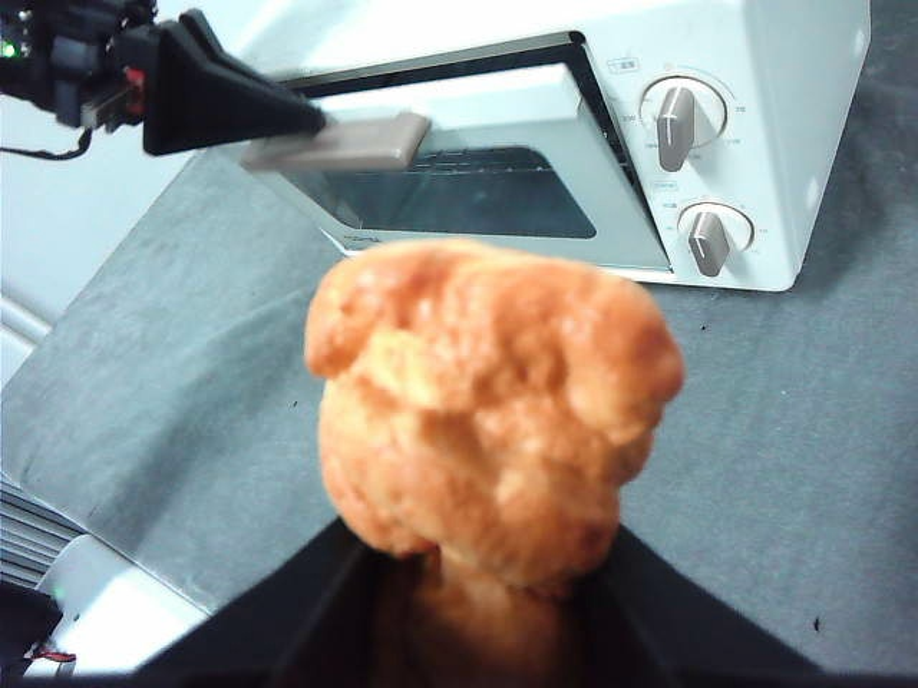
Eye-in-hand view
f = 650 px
From this photo, how wide is the golden-orange bread at column 502, row 380? (Unit: centimetres) Digits only.
=> 4.6
Find the distance between the golden-orange bread at column 502, row 380 and the camera. (Unit: centimetres) Digits only.
=> 7.8
